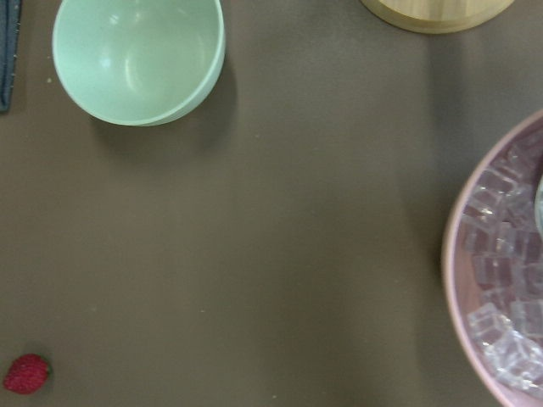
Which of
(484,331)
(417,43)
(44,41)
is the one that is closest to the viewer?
(484,331)

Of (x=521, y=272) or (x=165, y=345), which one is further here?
(x=165, y=345)

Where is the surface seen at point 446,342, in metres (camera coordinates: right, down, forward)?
(0.132, 0.107, 0.298)

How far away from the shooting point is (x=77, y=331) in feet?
1.14

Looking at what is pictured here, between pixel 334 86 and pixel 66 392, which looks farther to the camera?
pixel 66 392

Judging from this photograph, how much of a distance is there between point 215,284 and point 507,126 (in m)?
0.26

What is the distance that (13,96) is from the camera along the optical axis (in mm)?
369

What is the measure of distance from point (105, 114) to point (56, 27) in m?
0.08

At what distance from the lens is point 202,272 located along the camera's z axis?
333 mm

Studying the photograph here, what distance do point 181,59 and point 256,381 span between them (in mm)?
279

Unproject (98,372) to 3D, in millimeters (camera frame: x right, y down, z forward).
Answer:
(-152, 149, 342)

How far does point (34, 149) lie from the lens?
1.187 ft

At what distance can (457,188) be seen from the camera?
0.994 ft

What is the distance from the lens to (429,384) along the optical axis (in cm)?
29.9

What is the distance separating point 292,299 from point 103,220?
179mm

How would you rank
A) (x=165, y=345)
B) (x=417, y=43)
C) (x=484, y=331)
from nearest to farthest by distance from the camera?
1. (x=484, y=331)
2. (x=417, y=43)
3. (x=165, y=345)

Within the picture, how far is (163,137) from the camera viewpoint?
34.3 centimetres

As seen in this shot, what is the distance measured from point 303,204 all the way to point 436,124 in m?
0.12

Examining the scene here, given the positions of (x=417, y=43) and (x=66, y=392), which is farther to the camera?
(x=66, y=392)

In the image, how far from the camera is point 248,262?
0.33 metres

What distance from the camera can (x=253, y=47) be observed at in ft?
1.10

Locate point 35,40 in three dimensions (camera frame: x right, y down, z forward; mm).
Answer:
(-224, -153, 368)

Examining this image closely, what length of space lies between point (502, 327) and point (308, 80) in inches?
8.97
